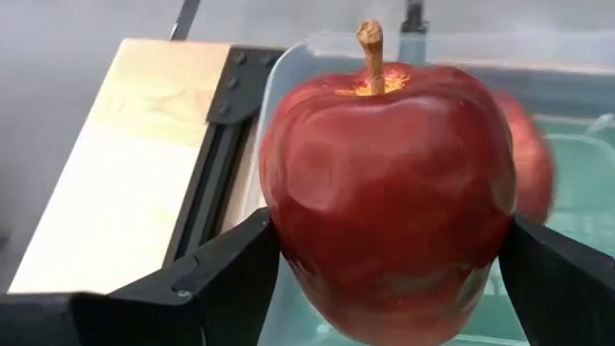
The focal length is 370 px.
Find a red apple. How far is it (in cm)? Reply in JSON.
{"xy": [388, 188], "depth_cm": 7.6}
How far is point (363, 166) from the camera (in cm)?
7.7
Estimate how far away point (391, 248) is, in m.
0.081
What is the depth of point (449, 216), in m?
0.079
